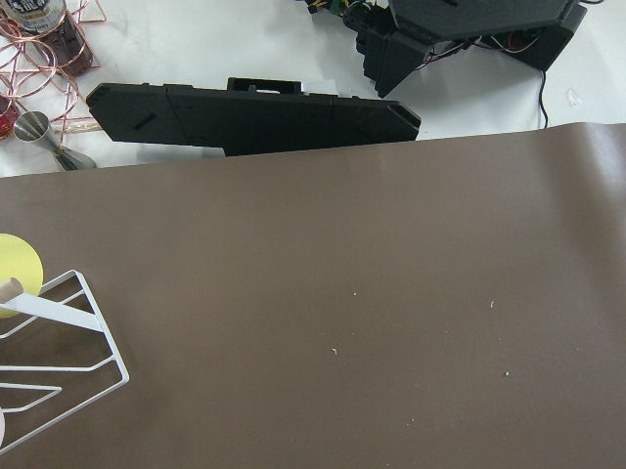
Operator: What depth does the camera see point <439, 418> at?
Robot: Maybe 45.1 cm.
